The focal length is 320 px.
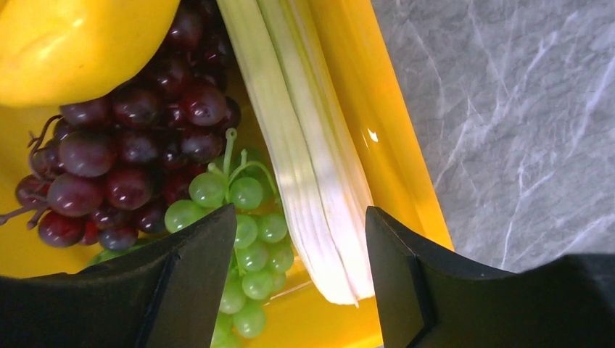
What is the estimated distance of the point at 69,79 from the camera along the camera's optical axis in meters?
0.096

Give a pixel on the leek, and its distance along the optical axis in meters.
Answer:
[304, 145], 0.167 meters

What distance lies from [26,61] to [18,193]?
99mm

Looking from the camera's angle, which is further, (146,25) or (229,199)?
(229,199)

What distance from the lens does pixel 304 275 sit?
224 millimetres

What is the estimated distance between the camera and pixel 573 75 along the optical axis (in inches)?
8.16

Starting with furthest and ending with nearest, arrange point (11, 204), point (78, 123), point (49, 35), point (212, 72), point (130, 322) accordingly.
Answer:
point (11, 204)
point (212, 72)
point (78, 123)
point (49, 35)
point (130, 322)

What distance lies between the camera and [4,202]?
0.183 metres

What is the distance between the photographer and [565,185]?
23.8 cm

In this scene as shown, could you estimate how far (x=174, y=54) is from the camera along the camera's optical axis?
14.4 cm

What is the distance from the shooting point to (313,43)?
163mm

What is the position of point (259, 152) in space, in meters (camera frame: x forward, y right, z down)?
(0.184, -0.031, -0.012)

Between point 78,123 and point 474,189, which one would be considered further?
point 474,189

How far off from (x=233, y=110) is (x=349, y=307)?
13.7cm

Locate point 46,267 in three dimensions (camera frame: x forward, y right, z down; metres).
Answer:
(0.189, -0.162, 0.058)

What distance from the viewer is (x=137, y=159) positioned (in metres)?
0.145

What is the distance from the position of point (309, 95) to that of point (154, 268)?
0.112 meters

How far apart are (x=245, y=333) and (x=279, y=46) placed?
167mm
